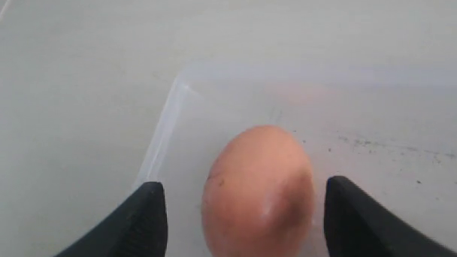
Question: Estimate the sideways and vertical offset of the placed egg at (259, 196) from the gripper's line of sight.
Answer: Right by 0.2in; up by 0.1in

Question: What depth does the camera see the placed egg at (259, 196) at?
Answer: Approximately 4.8in

